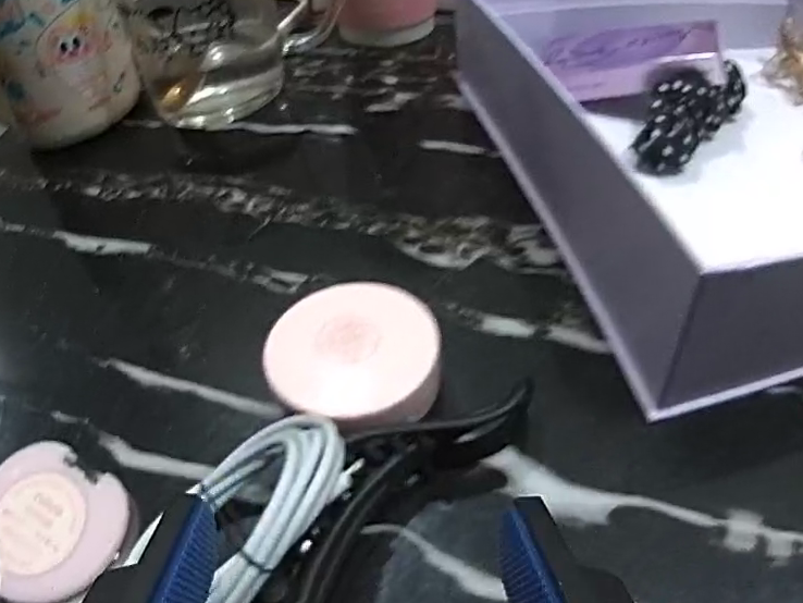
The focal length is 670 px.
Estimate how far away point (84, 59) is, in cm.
30.9
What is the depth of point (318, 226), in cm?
26.2
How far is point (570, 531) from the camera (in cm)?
16.5
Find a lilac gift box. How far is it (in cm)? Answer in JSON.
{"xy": [737, 268], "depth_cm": 14.2}
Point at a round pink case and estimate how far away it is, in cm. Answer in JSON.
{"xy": [356, 351], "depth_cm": 18.8}
